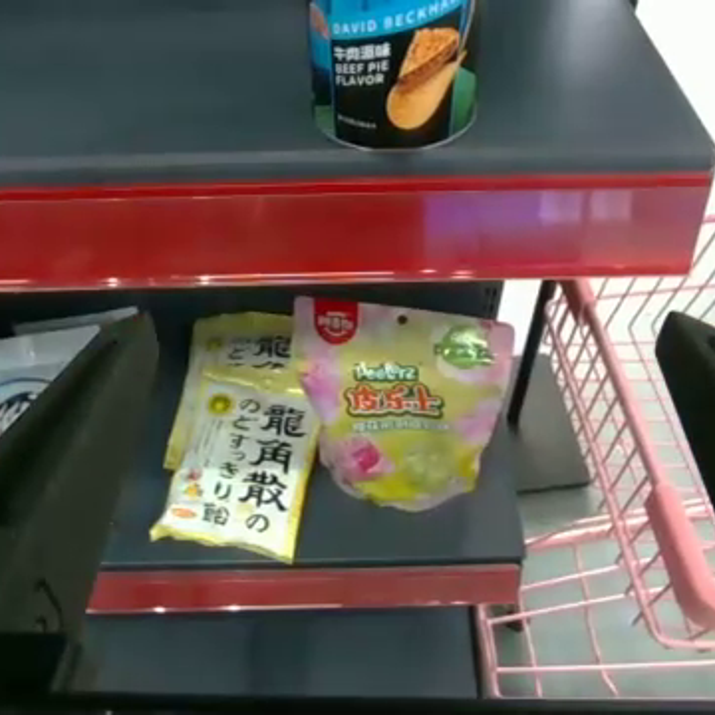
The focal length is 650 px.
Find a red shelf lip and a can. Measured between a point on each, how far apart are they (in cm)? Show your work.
Red shelf lip: pixel (392, 586), depth ~ 60.0 cm
Can: pixel (392, 46), depth ~ 22.4 cm
Difference across the image ~ 32.2 cm
Depth difference = 60.0 - 22.4 = 37.6 cm
Distance = sqrt(difference across the image**2 + depth difference**2) = sqrt(32.2**2 + 37.6**2) = 49.5 cm
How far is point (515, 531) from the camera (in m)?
0.60
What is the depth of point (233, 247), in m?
0.28
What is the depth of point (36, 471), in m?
0.09
